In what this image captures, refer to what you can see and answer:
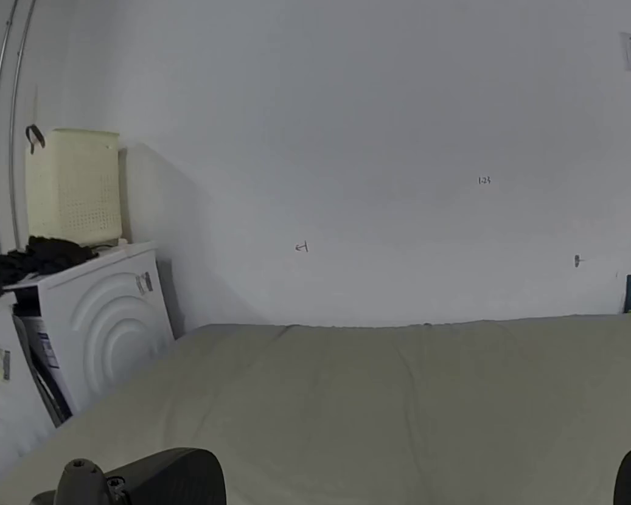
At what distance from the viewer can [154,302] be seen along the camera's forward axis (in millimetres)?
1291

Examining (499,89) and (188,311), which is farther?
(188,311)

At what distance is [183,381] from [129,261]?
53.6 cm

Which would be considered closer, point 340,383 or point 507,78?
point 340,383

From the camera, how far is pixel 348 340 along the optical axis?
3.353 feet

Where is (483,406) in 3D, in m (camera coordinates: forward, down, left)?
(0.581, 0.310, -0.320)

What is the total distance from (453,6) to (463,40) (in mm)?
143

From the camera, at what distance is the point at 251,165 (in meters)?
1.263

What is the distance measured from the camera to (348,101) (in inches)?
43.81

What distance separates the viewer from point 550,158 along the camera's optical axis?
924 mm

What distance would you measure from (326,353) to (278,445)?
1.270ft

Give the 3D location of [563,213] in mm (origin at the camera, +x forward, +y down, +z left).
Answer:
(936, -151, -808)

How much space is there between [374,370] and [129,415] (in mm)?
628

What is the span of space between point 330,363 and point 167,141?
1.121 meters

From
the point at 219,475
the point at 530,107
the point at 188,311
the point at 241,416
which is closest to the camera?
the point at 219,475

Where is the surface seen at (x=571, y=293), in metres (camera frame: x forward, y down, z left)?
(0.964, 0.134, -0.877)

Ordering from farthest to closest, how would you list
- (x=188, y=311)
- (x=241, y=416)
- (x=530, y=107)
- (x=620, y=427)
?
(x=188, y=311)
(x=530, y=107)
(x=241, y=416)
(x=620, y=427)

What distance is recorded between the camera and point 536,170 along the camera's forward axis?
946 millimetres

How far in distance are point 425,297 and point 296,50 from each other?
1.000 m

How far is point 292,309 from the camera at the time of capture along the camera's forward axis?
1.306 meters

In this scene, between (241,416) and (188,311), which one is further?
(188,311)

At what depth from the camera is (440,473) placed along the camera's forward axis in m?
0.444

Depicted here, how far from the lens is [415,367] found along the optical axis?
79.2 cm
